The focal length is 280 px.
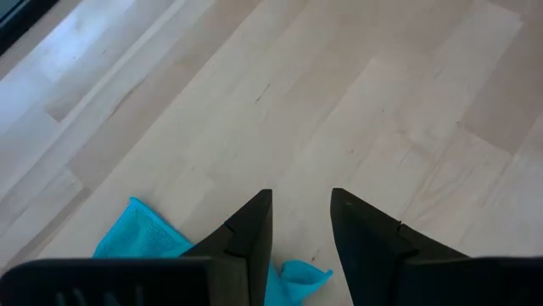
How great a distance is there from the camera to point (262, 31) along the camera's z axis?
0.295m

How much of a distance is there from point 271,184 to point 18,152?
282 millimetres

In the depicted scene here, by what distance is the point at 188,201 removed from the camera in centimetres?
25.0

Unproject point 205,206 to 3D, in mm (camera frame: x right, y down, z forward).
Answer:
(-61, 45, 246)

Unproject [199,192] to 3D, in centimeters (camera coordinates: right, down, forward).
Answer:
(-6.8, 3.3, 25.1)

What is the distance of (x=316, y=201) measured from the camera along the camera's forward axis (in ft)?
0.764

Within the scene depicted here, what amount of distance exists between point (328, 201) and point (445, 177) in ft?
0.317

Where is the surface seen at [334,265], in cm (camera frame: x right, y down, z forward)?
(4.8, 8.6, 21.6)

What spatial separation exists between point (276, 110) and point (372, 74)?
0.322 feet

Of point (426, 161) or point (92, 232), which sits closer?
point (426, 161)

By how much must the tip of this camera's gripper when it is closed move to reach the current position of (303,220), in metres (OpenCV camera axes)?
(0.015, 0.035, 0.120)

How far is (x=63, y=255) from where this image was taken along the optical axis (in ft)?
0.828

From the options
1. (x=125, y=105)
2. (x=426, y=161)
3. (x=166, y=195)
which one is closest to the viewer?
(x=426, y=161)

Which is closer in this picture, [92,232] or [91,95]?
[92,232]

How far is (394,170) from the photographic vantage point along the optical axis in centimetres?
23.1

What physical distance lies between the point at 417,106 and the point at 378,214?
202 millimetres

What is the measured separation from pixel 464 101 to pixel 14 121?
0.467m

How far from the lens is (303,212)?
0.761 ft

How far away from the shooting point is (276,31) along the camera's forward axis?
29.2 centimetres

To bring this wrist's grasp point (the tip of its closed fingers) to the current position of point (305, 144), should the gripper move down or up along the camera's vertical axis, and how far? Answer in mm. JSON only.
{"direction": "up", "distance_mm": 29}

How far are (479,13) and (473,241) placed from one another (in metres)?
0.216

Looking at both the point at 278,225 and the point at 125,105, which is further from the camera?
the point at 125,105

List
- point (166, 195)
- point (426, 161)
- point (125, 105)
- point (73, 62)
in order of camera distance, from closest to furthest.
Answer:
1. point (426, 161)
2. point (166, 195)
3. point (125, 105)
4. point (73, 62)

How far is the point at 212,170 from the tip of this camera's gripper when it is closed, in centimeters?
16.1

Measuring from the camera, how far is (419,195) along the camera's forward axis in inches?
8.74

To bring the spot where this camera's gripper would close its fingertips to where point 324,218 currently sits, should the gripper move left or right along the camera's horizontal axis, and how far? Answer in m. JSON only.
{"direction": "right", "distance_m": 0.032}

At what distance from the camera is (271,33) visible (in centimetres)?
29.2
